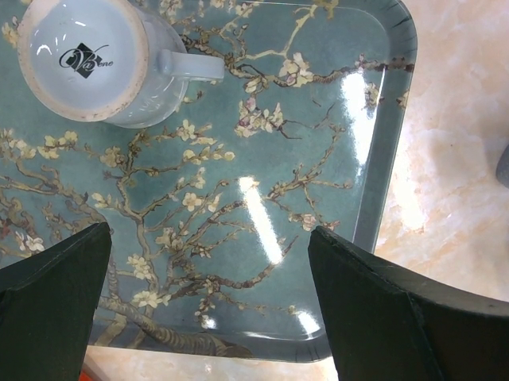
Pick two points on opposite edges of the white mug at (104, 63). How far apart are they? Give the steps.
Physical size ≈ 11.5 cm
Edge pixels: (20, 63), (223, 63)
Size in pixels = 223 - 20 = 203 px
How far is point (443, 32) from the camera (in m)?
0.248
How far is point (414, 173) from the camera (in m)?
0.278
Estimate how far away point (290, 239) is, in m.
0.292
